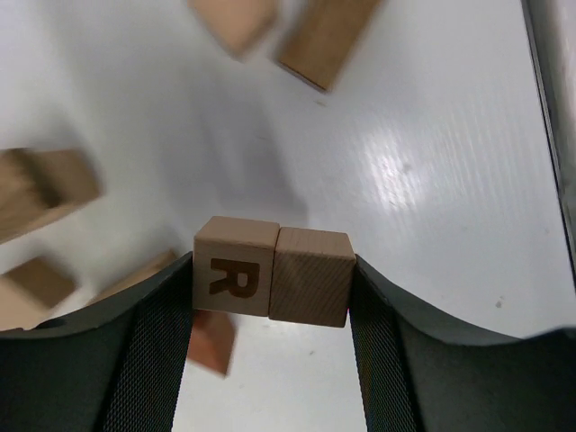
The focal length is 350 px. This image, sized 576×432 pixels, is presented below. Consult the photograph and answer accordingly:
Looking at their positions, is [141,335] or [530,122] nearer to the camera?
[141,335]

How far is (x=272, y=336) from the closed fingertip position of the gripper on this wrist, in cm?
8.7

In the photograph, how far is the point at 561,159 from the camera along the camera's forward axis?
0.19 meters

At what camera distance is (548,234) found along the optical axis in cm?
20.2

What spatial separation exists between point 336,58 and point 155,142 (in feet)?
0.33

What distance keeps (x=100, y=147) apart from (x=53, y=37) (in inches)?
2.21

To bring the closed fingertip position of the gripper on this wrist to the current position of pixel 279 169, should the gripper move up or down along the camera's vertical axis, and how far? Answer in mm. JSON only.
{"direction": "up", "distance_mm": 44}

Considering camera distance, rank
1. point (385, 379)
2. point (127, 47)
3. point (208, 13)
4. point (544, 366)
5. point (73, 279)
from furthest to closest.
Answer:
point (73, 279)
point (127, 47)
point (208, 13)
point (385, 379)
point (544, 366)

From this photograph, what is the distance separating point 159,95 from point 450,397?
18.0 cm

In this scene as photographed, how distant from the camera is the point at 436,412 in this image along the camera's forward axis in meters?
0.06

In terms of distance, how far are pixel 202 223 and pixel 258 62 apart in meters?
0.09

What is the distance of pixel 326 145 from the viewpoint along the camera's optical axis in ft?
0.62

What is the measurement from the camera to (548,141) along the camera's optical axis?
0.19 m

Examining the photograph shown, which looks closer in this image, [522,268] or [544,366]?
[544,366]

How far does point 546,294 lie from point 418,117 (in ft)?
0.45

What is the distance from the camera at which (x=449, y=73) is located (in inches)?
7.08

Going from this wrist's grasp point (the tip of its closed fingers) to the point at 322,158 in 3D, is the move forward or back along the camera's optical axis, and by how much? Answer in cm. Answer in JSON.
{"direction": "forward", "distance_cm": 4.1}

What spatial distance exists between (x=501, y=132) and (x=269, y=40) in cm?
13.2

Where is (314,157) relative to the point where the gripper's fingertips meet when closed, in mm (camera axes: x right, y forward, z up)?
(21, 41, 51)

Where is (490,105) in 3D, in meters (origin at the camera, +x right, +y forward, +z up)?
(0.107, 0.184, 0.059)

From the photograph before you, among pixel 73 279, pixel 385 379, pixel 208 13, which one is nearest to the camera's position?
pixel 385 379

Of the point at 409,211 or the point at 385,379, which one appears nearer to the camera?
the point at 385,379

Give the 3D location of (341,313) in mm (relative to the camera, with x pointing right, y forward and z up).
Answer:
(21, 135, -37)

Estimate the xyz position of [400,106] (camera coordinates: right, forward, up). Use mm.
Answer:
(59, 184, 58)

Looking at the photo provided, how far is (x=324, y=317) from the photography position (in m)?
0.14

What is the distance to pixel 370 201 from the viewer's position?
0.20 meters

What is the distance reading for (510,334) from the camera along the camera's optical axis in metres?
0.22
